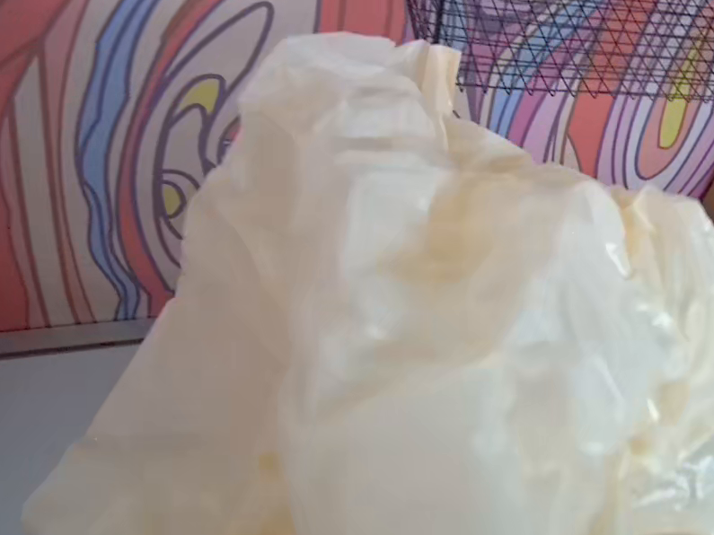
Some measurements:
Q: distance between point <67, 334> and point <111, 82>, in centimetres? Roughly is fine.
The distance is about 27cm.
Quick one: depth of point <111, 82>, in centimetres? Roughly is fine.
Looks like 52cm.
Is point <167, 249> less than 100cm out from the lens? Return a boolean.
True
